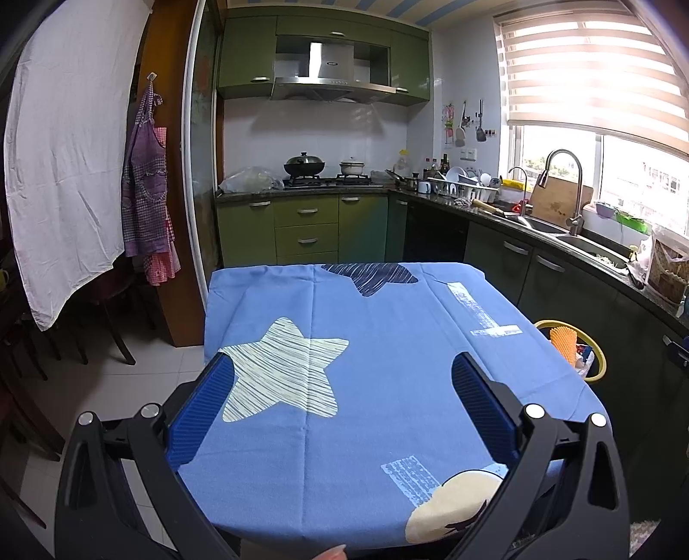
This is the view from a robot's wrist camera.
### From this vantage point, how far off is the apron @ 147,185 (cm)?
The apron @ 147,185 is at a depth of 89.4cm.

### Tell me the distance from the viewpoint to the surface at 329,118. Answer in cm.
The z-distance from the camera to the surface at 329,118 is 202.7cm.

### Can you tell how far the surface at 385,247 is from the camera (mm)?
The surface at 385,247 lies at roughly 2086mm from the camera.

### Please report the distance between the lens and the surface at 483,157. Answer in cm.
Along the camera's viewing axis, the surface at 483,157 is 156.6cm out.

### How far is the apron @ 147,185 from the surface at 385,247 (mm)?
The 3D distance between the apron @ 147,185 and the surface at 385,247 comes to 1711mm.

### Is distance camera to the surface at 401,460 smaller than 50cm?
Yes

